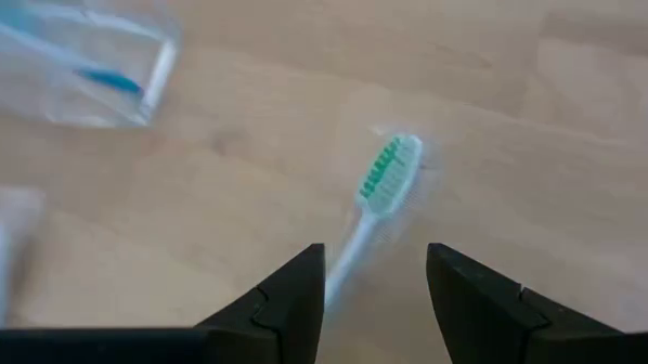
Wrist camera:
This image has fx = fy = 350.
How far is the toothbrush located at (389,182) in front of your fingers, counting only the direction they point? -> About 2.5 cm along the axis.
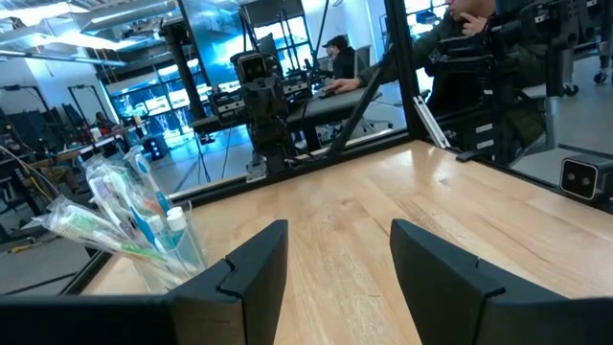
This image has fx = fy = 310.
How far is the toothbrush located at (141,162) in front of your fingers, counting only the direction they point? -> About 26.7 cm along the axis.
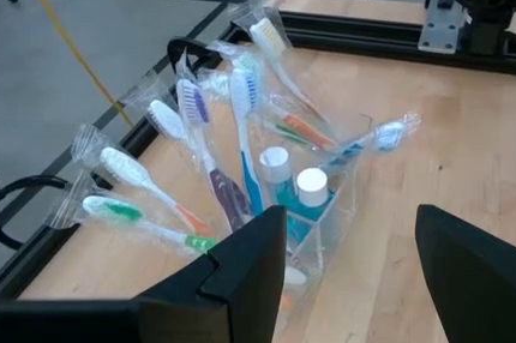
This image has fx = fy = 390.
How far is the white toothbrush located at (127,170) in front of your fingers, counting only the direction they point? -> About 12.2 cm along the axis.
